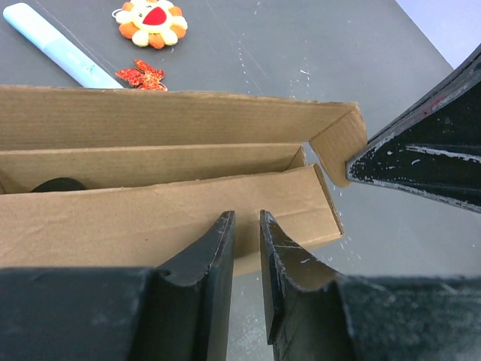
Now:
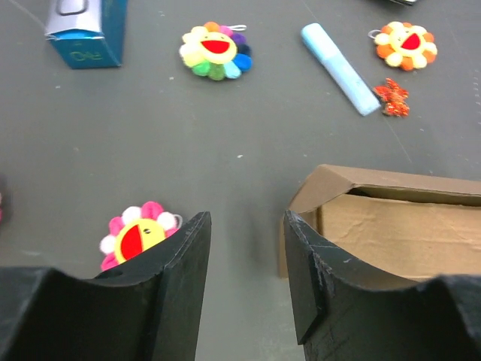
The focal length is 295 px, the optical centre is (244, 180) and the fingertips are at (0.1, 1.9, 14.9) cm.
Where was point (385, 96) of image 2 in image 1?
[134, 80]
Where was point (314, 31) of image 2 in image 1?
[20, 13]
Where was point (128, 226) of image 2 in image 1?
out of view
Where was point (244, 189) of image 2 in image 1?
out of view
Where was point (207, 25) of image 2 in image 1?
out of view
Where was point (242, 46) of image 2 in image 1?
out of view
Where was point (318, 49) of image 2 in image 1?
[32, 34]
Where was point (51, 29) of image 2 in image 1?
out of view
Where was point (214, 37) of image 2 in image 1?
out of view
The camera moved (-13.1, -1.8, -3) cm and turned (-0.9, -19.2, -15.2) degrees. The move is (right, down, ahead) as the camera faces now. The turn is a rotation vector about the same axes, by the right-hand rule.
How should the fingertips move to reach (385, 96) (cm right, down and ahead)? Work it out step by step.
Match in image 1: (134, 80)
Lens distortion: small
With the camera's turn undone = (134, 80) rotated by (0.9, 19.2, 15.2) degrees = (265, 68)
Parallax in x = 265 − 385 = -120 px
Pixels from centre = 265 − 244 = 21 px
Depth = (focal length × move right − pixels from centre × move ahead) / parallax = (295 × (-13.1) − 21 × (-3)) / (-120) = (-3864.5 − (-63)) / (-120) = -3801.5 / (-120) = 31.7 cm
Right of the camera ≈ 15.4 cm
Down from the camera ≈ -9.2 cm
From the fingertips = (right, down, depth) − fingertips = (15.4, -9.2, 31.7) − (0.1, 1.9, 14.9) = (15.3, -11.1, 16.8) cm
Between the fingers? no
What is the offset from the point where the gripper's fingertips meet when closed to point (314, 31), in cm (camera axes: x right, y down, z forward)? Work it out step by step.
Match in image 1: (20, 13)
Lens distortion: small
With the camera's turn undone = (20, 13) rotated by (0.9, 19.2, 15.2) degrees = (188, -2)
Parallax in x = 188 − 314 = -126 px
Pixels from centre = 188 − 244 = -56 px
Depth = (focal length × move right − pixels from centre × move ahead) / parallax = (295 × (-13.1) − (-56) × (-3)) / (-126) = (-3864.5 − 168) / (-126) = -4032.5 / (-126) = 32.0 cm
Right of the camera ≈ 7.7 cm
Down from the camera ≈ -16.4 cm
From the fingertips = (right, down, depth) − fingertips = (7.7, -16.4, 32.0) − (0.1, 1.9, 14.9) = (7.6, -18.3, 17.1) cm
Between the fingers? no
